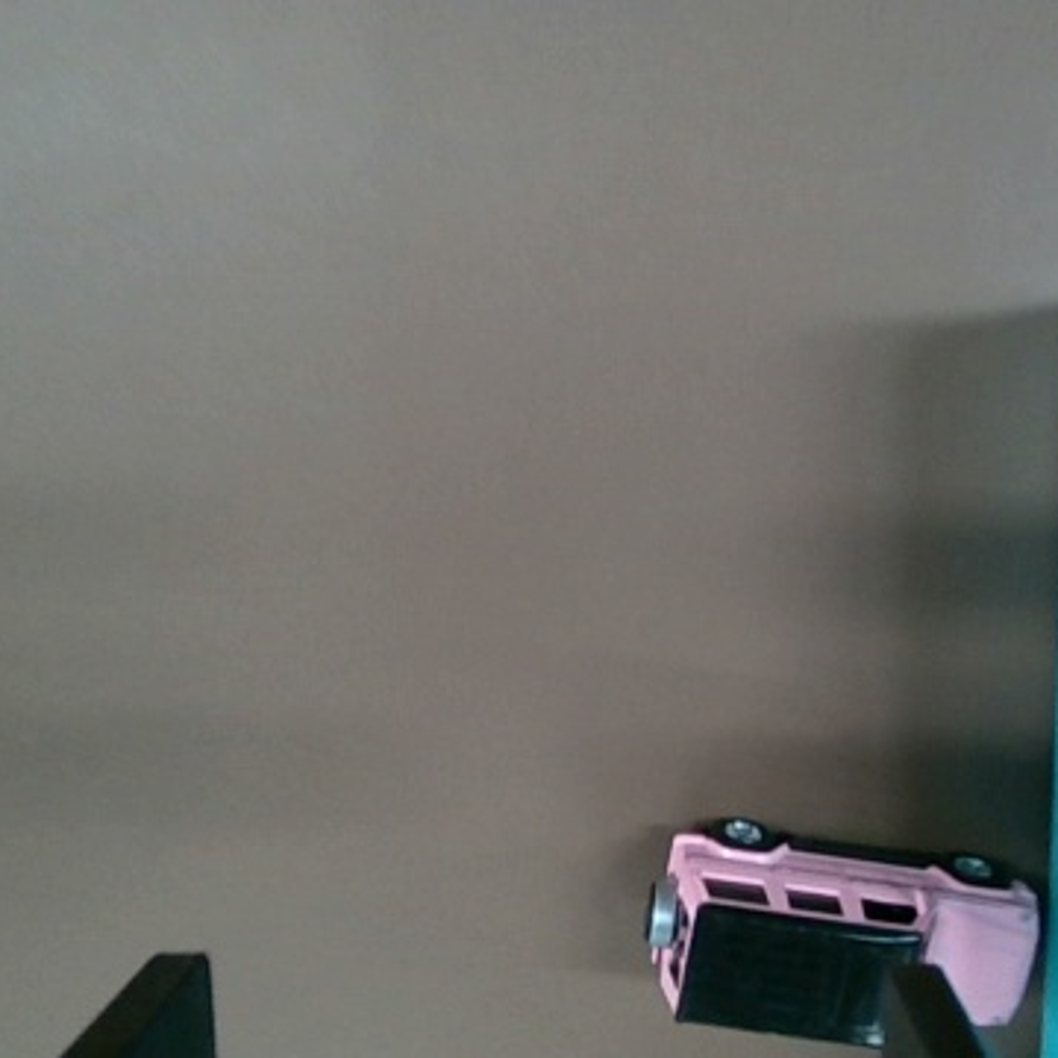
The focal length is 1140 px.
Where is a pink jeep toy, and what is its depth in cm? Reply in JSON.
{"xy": [774, 930], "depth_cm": 31.3}
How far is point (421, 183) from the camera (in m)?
0.311
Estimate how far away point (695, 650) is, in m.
0.344
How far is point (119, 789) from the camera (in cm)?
35.3
